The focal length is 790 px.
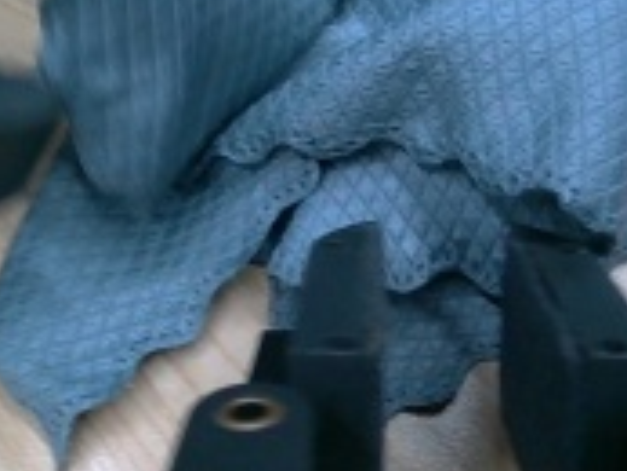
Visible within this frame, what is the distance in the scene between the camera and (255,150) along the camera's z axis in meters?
0.107

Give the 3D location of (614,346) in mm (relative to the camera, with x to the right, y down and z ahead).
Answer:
(26, 10, 67)

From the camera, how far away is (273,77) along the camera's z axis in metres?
0.110

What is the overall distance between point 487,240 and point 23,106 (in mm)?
56

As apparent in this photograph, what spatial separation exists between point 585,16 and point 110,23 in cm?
5.5

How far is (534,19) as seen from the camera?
9.1 cm

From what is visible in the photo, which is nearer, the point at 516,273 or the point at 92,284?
the point at 516,273

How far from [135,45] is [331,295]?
1.57 inches

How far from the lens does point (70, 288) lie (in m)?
0.106

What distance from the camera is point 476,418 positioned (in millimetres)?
100

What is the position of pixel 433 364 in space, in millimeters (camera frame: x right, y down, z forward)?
(15, 16, 98)

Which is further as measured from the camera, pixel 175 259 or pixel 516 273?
pixel 175 259

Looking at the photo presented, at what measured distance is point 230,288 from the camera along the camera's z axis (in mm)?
108

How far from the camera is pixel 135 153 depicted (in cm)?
9.9

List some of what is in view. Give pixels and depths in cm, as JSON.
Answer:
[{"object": "cloth", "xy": [520, 12], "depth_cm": 9.1}]

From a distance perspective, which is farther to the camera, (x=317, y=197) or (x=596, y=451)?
(x=317, y=197)

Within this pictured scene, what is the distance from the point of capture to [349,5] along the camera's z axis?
0.117 m
